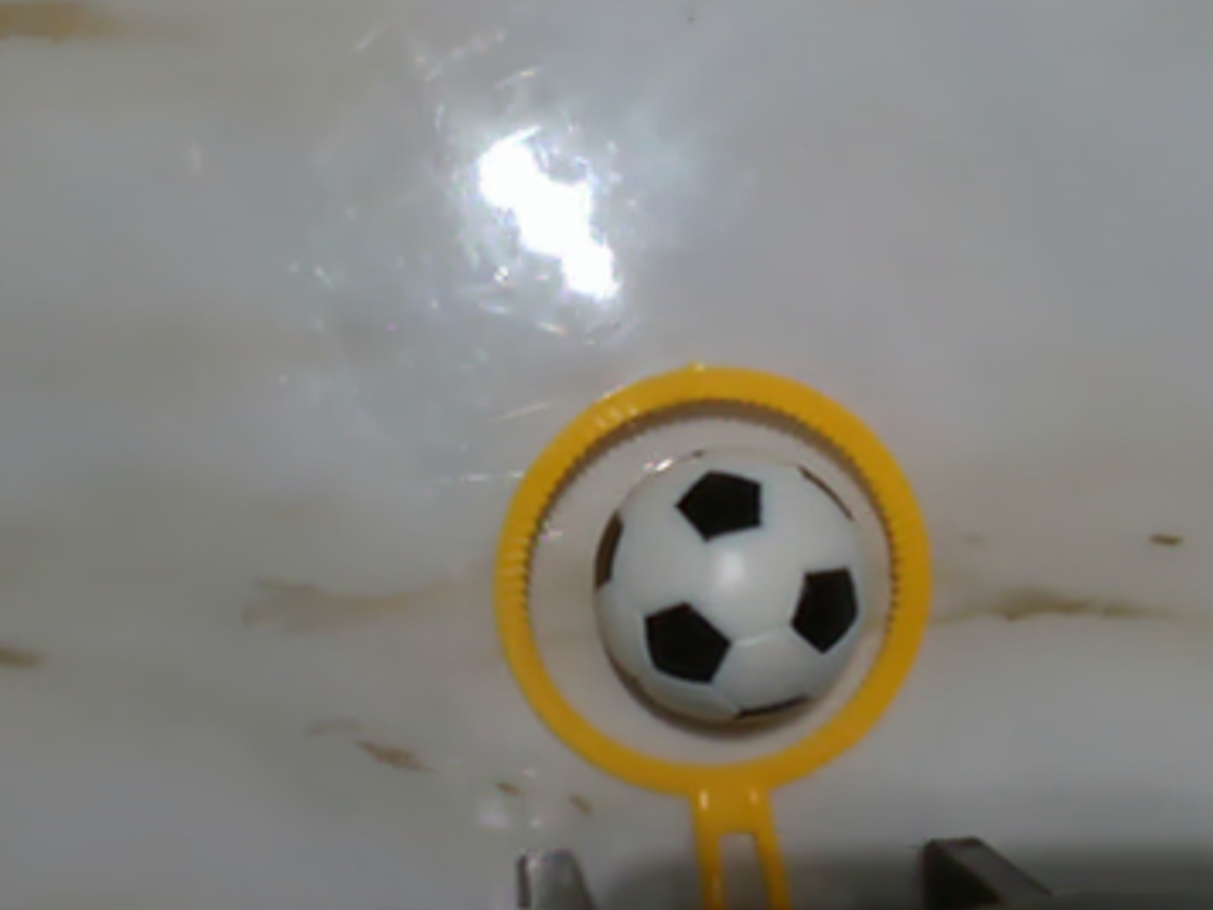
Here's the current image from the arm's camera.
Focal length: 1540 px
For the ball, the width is 32mm.
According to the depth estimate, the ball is 184mm from the camera.
